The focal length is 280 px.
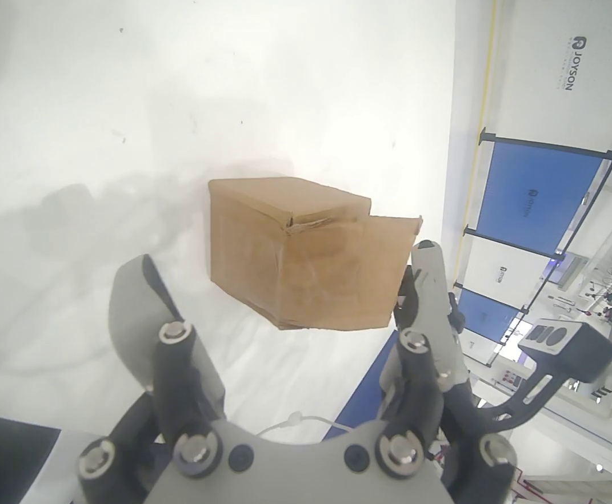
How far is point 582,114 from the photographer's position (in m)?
2.142

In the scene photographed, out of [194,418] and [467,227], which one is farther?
[467,227]

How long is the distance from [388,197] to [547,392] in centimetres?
29.1

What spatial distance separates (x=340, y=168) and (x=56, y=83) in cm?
23.4

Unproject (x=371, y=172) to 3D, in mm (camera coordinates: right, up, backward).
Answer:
(81, 99, -346)

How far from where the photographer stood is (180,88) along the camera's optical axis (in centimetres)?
15.9

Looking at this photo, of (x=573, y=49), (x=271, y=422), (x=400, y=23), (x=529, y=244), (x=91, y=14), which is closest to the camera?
(x=91, y=14)

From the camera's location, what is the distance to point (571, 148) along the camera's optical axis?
7.659ft

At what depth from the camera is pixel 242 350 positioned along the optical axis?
0.276 m

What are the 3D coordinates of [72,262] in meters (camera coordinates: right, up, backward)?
(-0.129, -0.006, -0.144)

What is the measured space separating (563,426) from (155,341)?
6412 mm

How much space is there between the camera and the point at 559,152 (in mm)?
2416

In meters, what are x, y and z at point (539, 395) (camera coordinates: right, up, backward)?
(0.181, -0.110, -0.195)

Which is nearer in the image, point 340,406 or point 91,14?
point 91,14

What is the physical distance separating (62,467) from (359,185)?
704 mm

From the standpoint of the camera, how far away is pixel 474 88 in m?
2.298

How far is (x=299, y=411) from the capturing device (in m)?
0.426

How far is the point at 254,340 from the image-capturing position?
0.931 ft

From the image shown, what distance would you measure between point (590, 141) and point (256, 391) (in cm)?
333.1

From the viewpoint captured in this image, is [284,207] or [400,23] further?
[400,23]

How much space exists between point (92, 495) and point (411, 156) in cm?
46.1

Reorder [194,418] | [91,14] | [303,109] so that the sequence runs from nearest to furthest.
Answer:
[194,418] < [91,14] < [303,109]

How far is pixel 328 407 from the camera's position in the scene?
0.523 meters
